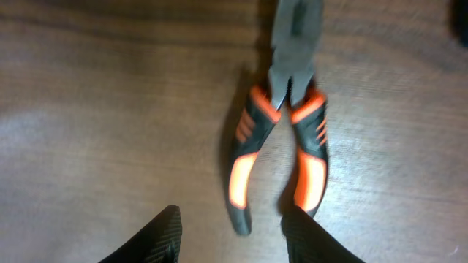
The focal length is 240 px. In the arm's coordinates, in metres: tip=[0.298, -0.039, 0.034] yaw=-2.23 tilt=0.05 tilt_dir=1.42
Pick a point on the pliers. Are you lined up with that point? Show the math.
Pliers: at (297, 17)
Where the gripper would land: (234, 173)
Error right in the image ≈ 0.023 m
Error up in the image ≈ 0.072 m
Image right, in the arm's axes = (cos(yaw), sin(yaw)) = (cos(-2.23), sin(-2.23)) = (-0.612, -0.790)
Image up, in the arm's axes = (-sin(yaw), cos(yaw)) = (0.790, -0.612)
Move = error right × image right + error up × image up = 0.023 × (-0.612, -0.790) + 0.072 × (0.790, -0.612) = (0.043, -0.062) m
New position = tip + move = (0.298, -0.039) + (0.043, -0.062) = (0.341, -0.101) m
Length of the move = √(0.043² + (-0.062)²) = 0.075 m
Lined up (within 0.02 m)? 0.075 ≥ 0.02, so no
